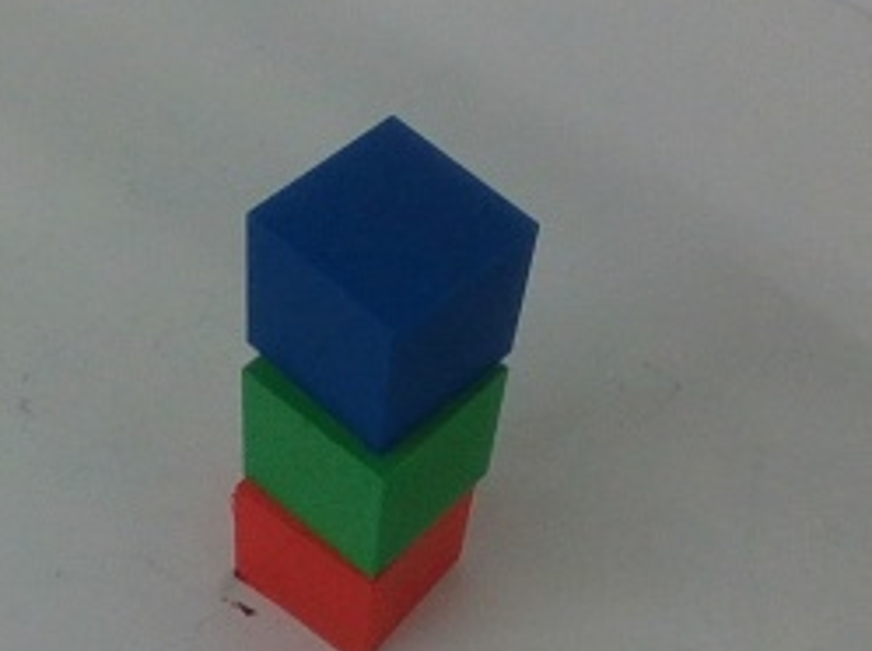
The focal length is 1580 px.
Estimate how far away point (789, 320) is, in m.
0.561
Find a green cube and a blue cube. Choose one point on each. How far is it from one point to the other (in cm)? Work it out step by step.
Green cube: pixel (365, 495), depth ≈ 39.5 cm
Blue cube: pixel (390, 243), depth ≈ 36.4 cm
Offset in the image plane ≈ 6.0 cm
Depth offset = 39.5 − 36.4 = 3.1 cm
Straight-line distance = √(offset in the image plane² + depth offset²) = √(6.0² + 3.1²) = 6.8 cm
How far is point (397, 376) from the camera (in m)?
0.361
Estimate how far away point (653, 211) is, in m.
0.590
